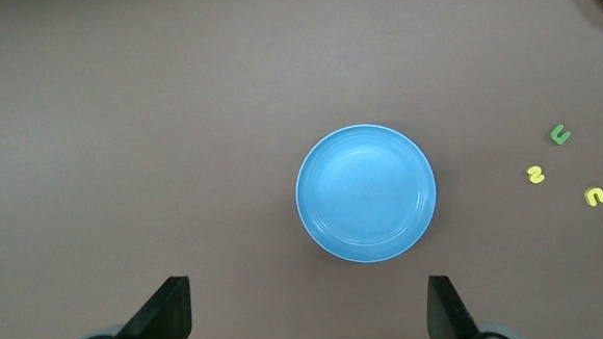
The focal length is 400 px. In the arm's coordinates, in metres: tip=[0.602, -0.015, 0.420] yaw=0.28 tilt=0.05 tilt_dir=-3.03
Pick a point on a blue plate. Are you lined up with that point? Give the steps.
Blue plate: at (367, 191)
Where the gripper would land: (343, 152)
Error right in the picture ≈ 0.034 m
Error up in the picture ≈ -0.059 m
Picture right, in the arm's axes = (cos(yaw), sin(yaw)) = (cos(0.28), sin(0.28)) = (0.961, 0.276)
Picture up, in the arm's axes = (-sin(yaw), cos(yaw)) = (-0.276, 0.961)
Move = error right × picture right + error up × picture up = 0.034 × (0.961, 0.276) + (-0.059) × (-0.276, 0.961) = (0.049, -0.047) m
Goal = tip + move = (0.602, -0.015) + (0.049, -0.047) = (0.651, -0.062) m
Length of the move = √(0.049² + (-0.047)²) = 0.068 m
Lined up (within 0.02 m)? 0.068 ≥ 0.02, so no
